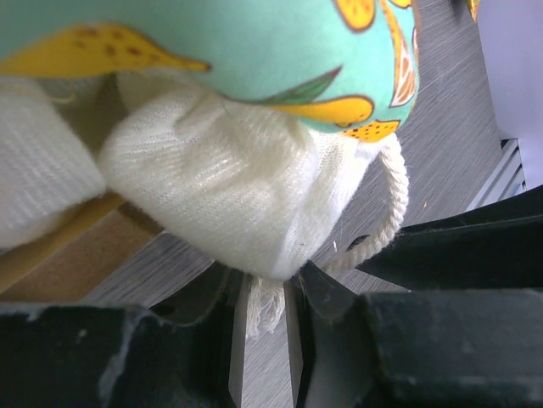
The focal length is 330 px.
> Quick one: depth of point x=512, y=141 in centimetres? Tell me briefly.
In camera coordinates, point x=512, y=141 has a depth of 49 centimetres.
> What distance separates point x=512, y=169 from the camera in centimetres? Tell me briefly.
The scene depth at point x=512, y=169 is 48 centimetres.
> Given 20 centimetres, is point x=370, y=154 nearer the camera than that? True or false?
True.
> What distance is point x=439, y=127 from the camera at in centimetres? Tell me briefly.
Looking through the camera, point x=439, y=127 is about 34 centimetres away.
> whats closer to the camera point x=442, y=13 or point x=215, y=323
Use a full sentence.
Of point x=442, y=13 and point x=215, y=323, the lower depth value goes to point x=215, y=323.
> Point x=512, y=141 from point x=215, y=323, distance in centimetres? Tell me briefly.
The distance from point x=512, y=141 to point x=215, y=323 is 58 centimetres.
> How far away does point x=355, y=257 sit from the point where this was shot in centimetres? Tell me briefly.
Point x=355, y=257 lies at roughly 13 centimetres from the camera.
